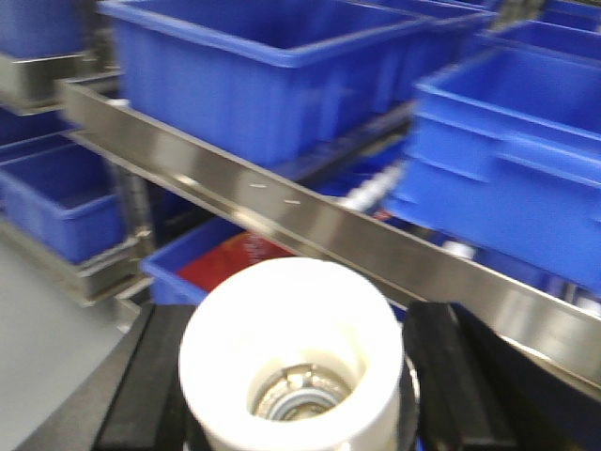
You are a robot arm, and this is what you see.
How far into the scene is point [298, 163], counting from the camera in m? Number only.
0.674

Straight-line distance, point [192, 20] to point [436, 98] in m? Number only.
0.522

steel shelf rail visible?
yes

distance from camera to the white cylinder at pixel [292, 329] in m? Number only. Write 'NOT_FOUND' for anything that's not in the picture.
0.115

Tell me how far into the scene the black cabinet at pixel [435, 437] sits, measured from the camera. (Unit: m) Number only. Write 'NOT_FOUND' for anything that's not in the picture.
NOT_FOUND

